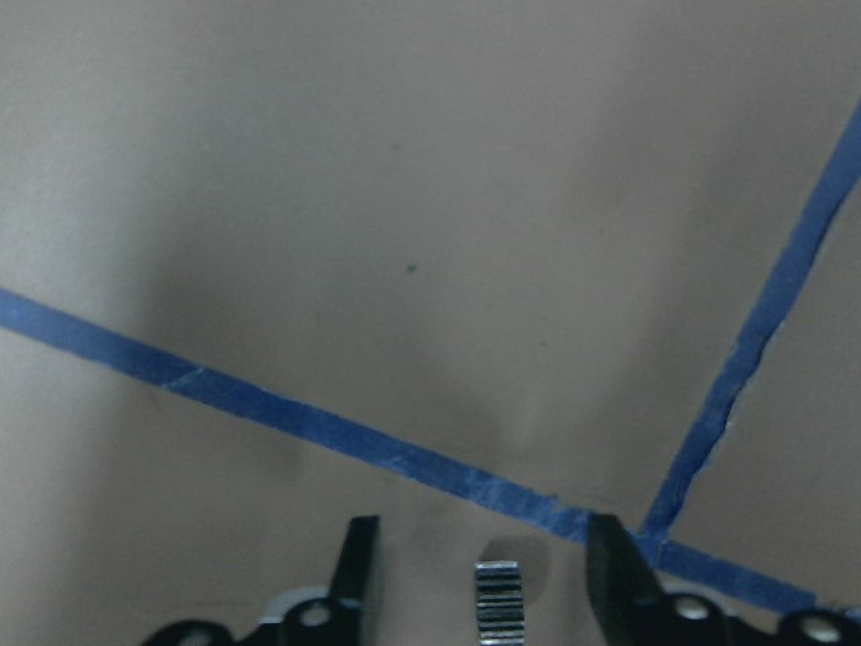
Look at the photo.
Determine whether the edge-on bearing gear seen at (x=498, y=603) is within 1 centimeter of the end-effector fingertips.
No
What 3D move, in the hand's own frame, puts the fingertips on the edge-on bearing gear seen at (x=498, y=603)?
0.6 cm right, 2.5 cm down, 1.8 cm forward
